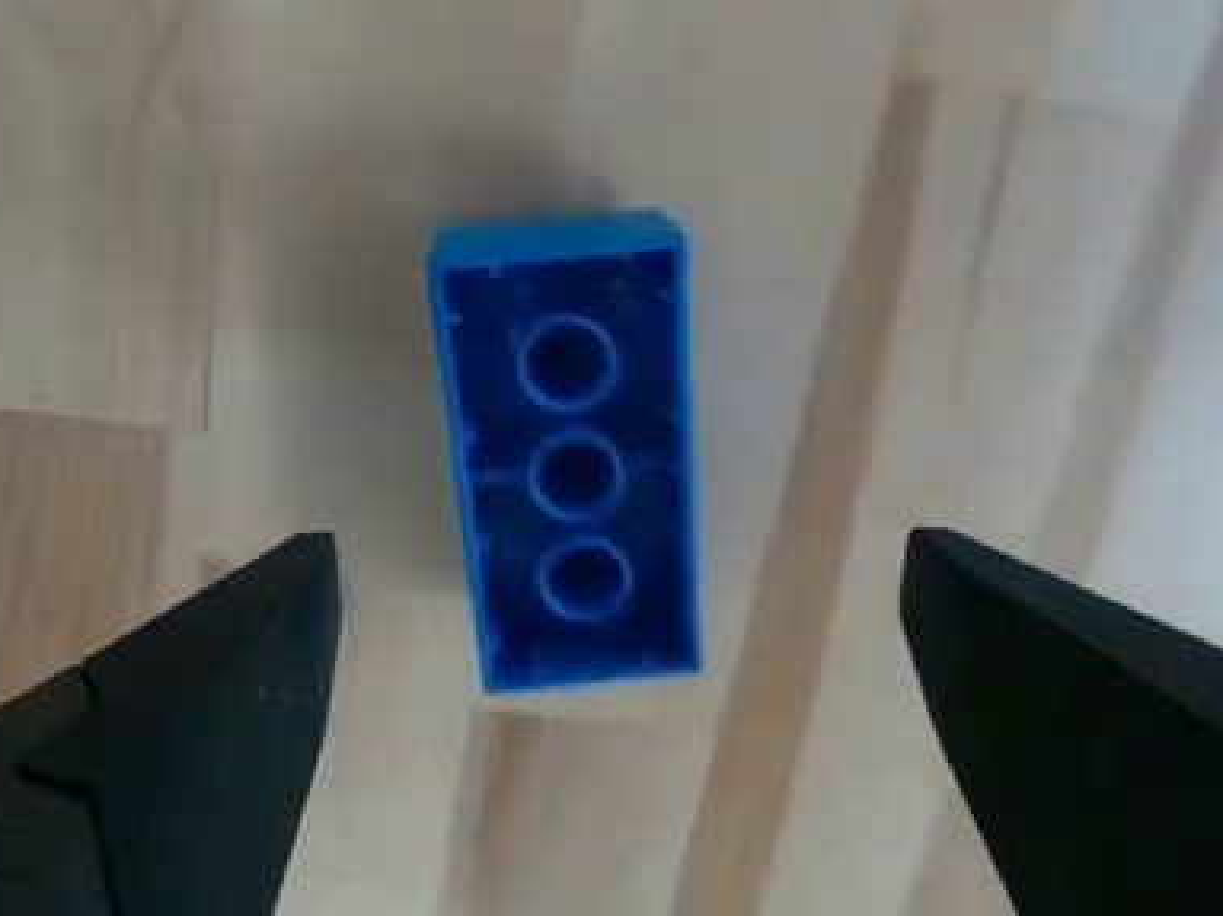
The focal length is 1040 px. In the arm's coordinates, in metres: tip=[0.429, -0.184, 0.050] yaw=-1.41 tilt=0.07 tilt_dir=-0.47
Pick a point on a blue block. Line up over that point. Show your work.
Blue block: pixel (554, 292)
Going straight down, the gripper lands at: (600, 461)
Gap right in the picture ≈ -0.006 m
Gap up in the picture ≈ 0.024 m
Picture right, in the arm's axes = (cos(yaw), sin(yaw)) = (cos(-1.41), sin(-1.41)) = (0.160, -0.987)
Picture up, in the arm's axes = (-sin(yaw), cos(yaw)) = (0.987, 0.160)
Move = gap right × picture right + gap up × picture up = -0.006 × (0.160, -0.987) + 0.024 × (0.987, 0.160) = (0.023, 0.010) m
New position = tip + move = (0.429, -0.184) + (0.023, 0.010) = (0.452, -0.174) m
Distance to move = √(0.023² + 0.010²) = 0.025 m
Lined up to begin with (within 0.02 m)? 0.025 ≥ 0.02, so no
